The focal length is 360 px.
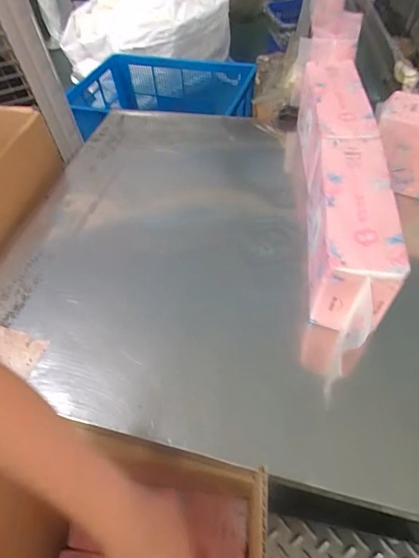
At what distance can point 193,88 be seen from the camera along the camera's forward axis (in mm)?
2202

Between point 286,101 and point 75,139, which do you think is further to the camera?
point 75,139

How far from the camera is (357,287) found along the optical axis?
39.7 centimetres

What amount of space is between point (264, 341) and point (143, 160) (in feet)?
1.450

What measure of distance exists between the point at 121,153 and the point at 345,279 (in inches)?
21.84

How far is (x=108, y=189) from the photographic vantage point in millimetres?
698

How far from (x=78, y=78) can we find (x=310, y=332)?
229.5 centimetres

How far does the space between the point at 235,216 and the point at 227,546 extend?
527 mm

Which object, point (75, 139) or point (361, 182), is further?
point (75, 139)

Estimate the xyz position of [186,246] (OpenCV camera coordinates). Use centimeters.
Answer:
(-4.4, -6.3, 69.3)

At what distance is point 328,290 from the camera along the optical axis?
427 millimetres

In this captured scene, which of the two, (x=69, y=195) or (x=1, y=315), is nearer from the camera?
(x=1, y=315)

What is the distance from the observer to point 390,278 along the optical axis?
381mm

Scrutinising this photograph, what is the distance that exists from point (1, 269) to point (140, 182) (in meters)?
0.297

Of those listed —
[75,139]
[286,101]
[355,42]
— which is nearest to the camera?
[355,42]

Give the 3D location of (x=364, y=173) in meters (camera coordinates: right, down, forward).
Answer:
(0.206, -0.140, 0.475)

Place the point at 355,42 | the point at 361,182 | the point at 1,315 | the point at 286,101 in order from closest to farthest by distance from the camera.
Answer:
the point at 361,182 → the point at 1,315 → the point at 355,42 → the point at 286,101

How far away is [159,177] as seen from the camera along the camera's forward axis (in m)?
0.712

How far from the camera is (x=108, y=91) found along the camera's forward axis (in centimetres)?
193.1

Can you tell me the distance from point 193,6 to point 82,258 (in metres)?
2.023

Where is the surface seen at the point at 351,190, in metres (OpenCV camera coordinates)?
(0.183, -0.115, 0.461)

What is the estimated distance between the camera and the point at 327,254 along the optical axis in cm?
40.4

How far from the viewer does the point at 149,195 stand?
704mm
